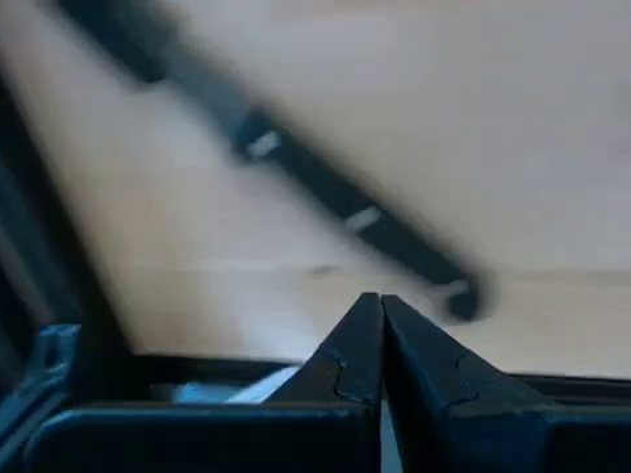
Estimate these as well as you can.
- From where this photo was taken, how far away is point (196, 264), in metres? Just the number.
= 0.192
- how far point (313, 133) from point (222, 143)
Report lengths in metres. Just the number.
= 0.035
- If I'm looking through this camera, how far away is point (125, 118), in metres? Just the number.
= 0.163
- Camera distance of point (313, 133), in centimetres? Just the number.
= 14.5
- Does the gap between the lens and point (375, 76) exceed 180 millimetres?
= no
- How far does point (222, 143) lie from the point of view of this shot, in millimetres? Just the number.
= 156
